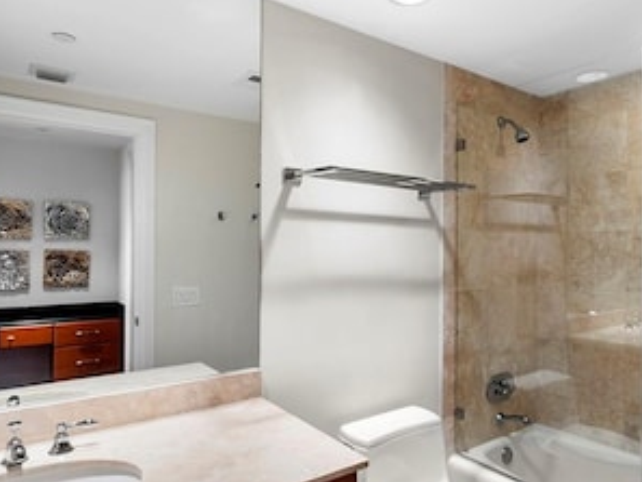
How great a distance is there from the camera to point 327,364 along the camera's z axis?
205 cm

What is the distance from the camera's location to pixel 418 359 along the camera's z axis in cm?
231

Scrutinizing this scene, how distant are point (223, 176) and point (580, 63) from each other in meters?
1.81

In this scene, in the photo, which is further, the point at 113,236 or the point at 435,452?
the point at 435,452

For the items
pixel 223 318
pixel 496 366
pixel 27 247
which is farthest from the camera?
pixel 496 366

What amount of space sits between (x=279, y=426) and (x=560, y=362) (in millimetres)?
1773

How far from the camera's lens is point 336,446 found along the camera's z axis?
1406mm

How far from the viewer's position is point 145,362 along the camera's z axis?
5.66 feet

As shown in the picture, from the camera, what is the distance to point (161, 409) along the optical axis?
5.54 feet

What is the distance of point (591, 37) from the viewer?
2.05 metres

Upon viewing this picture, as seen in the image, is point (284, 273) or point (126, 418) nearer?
point (126, 418)

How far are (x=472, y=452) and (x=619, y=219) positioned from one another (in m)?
1.41

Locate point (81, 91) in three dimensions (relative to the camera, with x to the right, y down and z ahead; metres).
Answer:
(-0.71, -0.45, 1.65)

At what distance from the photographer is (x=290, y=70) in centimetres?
198

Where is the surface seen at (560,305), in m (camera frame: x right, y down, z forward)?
(1.36, 0.37, 2.61)

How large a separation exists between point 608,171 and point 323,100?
5.10 feet

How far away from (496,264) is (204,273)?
150 cm

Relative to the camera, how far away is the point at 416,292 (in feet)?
7.57

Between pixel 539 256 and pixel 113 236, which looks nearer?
pixel 113 236

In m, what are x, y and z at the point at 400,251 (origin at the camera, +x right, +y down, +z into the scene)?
(0.39, 0.05, 2.26)

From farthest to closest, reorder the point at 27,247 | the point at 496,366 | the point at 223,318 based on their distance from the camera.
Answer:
the point at 496,366, the point at 223,318, the point at 27,247

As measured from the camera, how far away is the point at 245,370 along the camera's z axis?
187cm

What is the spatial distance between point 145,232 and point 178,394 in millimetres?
546
